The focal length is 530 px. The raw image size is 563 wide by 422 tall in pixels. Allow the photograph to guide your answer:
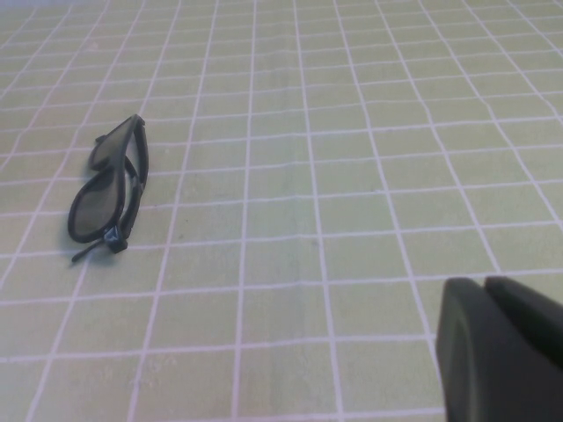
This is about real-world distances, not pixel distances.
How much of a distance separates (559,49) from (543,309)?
53.0 cm

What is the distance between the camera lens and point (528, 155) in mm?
407

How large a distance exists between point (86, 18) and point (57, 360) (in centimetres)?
54.1

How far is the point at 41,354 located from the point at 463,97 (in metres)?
0.393

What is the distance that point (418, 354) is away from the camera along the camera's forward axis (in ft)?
0.926

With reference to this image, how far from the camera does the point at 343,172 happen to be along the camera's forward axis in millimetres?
407

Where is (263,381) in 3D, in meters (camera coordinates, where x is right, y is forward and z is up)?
(-0.008, 0.276, -0.082)

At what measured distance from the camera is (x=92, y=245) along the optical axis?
35.8cm

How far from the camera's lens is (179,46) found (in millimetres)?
611

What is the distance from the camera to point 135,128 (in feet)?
1.385

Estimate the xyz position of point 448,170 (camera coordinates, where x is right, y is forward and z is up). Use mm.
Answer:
(126, 401, 39)

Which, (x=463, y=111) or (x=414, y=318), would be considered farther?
(x=463, y=111)

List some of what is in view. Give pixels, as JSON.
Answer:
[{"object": "glasses", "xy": [109, 190]}]

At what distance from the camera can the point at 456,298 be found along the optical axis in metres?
0.109

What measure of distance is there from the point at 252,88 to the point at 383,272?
0.269m

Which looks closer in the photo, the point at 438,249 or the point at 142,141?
the point at 438,249

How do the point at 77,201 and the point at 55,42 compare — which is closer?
the point at 77,201

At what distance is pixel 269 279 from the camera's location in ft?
1.082
